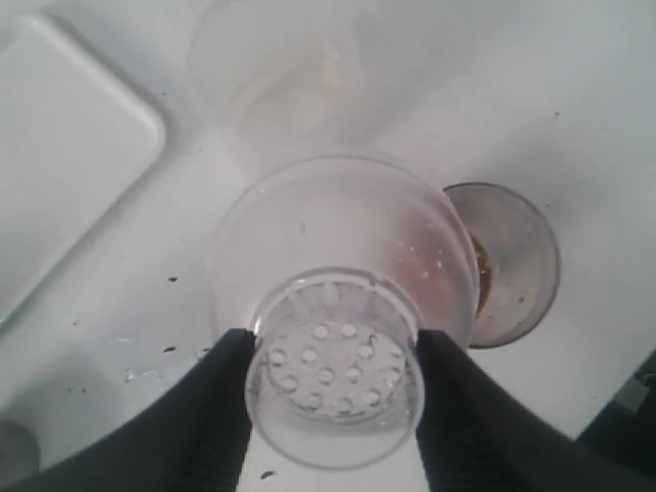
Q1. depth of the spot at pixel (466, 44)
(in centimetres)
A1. 44.8 centimetres

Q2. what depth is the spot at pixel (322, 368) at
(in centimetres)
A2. 9.7 centimetres

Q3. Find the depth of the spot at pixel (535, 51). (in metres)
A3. 0.446 metres

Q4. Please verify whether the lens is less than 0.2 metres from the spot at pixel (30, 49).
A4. No

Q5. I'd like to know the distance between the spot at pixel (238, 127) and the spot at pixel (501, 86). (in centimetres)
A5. 23.1 centimetres

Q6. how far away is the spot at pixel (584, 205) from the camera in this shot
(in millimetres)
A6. 418 millimetres

